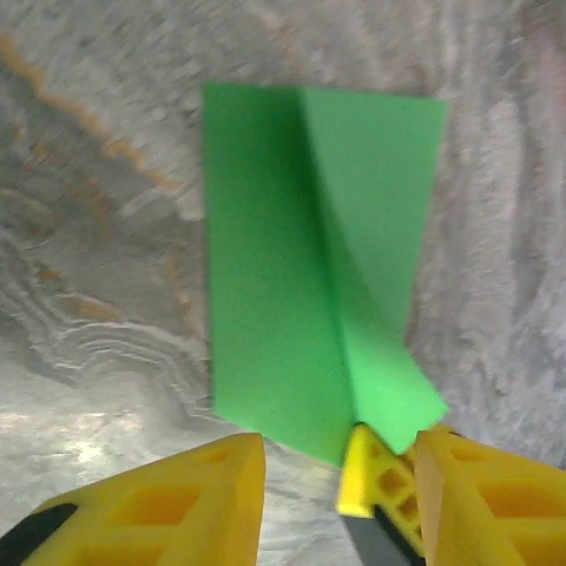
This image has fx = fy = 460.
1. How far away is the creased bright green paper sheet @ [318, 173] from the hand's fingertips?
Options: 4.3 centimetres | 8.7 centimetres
8.7 centimetres
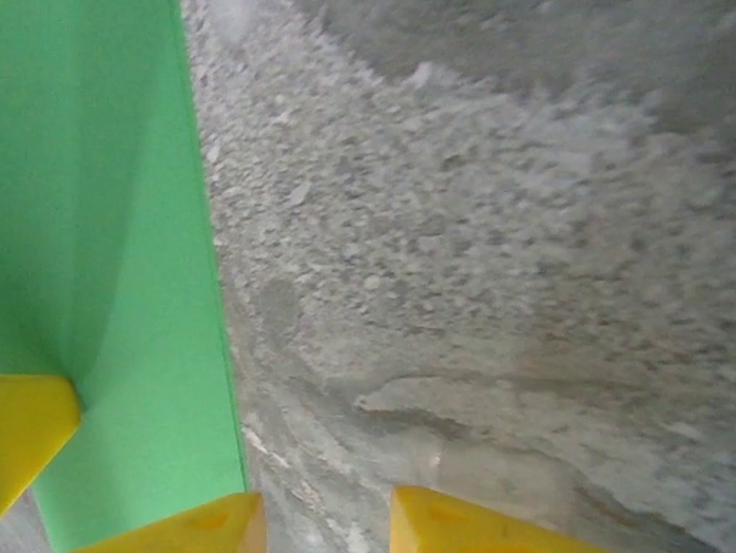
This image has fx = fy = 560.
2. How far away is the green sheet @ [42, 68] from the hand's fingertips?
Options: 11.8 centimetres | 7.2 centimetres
11.8 centimetres
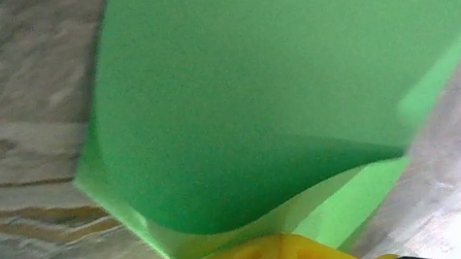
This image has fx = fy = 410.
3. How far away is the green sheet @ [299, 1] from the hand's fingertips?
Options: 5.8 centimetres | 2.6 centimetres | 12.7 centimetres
5.8 centimetres
